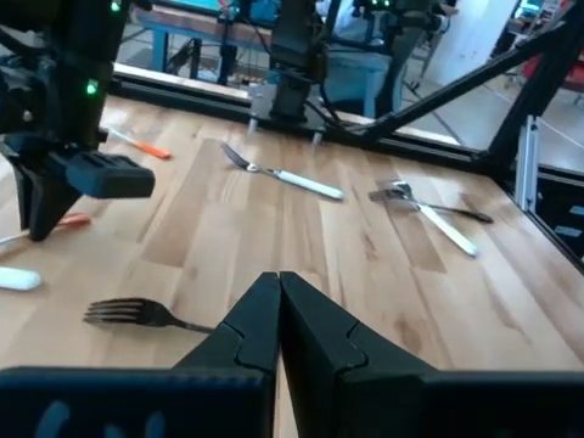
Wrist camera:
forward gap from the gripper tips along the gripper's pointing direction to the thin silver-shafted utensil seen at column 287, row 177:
40.7 centimetres.
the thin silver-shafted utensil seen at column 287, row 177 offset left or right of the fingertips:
4.3 centimetres to the right.
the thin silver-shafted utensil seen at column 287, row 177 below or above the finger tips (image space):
Above.
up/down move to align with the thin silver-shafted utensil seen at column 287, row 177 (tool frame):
6.5 centimetres down.
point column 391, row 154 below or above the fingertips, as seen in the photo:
Above.
